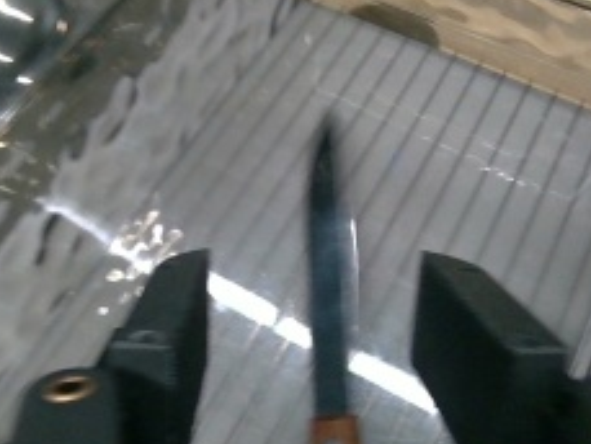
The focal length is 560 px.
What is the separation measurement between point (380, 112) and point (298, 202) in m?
0.051

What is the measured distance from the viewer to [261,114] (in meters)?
0.216

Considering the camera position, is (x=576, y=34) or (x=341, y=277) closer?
(x=341, y=277)

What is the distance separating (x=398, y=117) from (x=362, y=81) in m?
0.021

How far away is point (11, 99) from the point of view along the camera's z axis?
169mm

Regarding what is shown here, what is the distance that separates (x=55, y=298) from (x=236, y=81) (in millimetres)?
107

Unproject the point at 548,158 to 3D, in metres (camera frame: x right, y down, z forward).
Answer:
(0.092, -0.023, 0.212)

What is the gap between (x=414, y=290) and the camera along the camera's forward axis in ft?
0.606

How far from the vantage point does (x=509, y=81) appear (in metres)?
0.228

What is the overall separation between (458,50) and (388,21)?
3.1cm

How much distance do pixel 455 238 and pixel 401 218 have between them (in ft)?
0.063

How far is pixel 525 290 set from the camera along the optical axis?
18.6cm

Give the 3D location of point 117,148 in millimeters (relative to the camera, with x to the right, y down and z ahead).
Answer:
(-65, -27, 201)

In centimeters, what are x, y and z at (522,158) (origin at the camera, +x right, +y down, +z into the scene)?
(8.2, -2.3, 21.1)

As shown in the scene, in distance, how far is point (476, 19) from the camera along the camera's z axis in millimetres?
226

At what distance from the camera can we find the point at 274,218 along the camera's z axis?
0.196 meters

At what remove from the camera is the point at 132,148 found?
20.2cm

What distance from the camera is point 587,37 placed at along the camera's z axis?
21.3 cm

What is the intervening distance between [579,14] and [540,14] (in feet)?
0.041

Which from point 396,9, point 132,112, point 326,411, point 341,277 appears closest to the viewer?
point 326,411

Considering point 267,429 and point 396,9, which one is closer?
point 267,429

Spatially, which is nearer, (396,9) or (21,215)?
(21,215)

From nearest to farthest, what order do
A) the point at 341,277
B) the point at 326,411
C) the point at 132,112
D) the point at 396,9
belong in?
the point at 326,411, the point at 341,277, the point at 132,112, the point at 396,9
